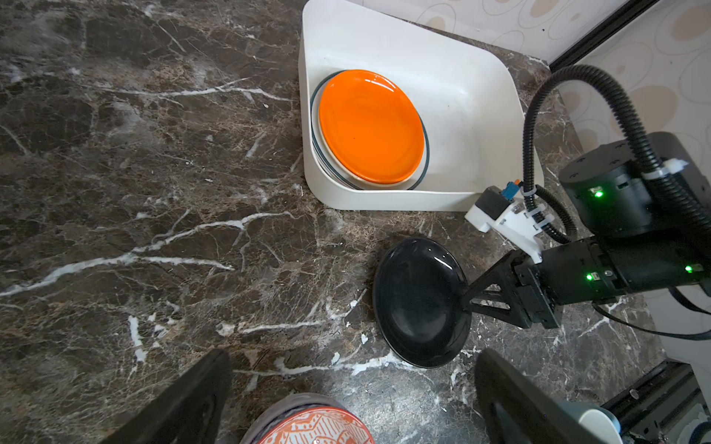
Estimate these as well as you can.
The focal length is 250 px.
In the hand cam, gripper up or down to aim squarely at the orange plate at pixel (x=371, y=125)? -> up
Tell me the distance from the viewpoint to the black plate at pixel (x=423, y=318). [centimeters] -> 32.4 cm
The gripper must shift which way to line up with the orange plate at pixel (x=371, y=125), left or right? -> right
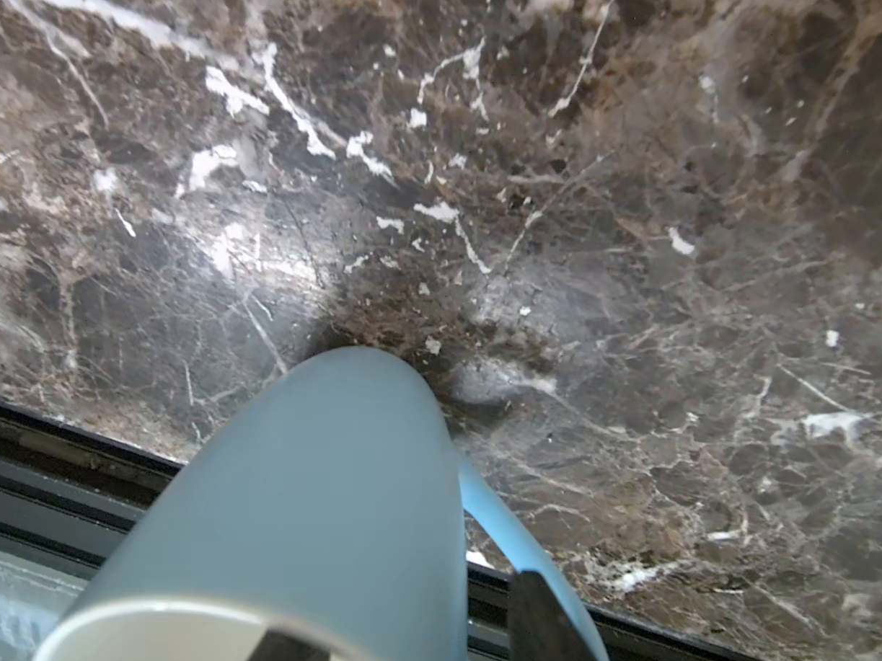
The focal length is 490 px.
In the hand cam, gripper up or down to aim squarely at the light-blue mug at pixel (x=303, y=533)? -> up
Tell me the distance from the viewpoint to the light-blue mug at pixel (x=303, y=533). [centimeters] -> 8.7 cm
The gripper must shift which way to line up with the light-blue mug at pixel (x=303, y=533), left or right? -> left
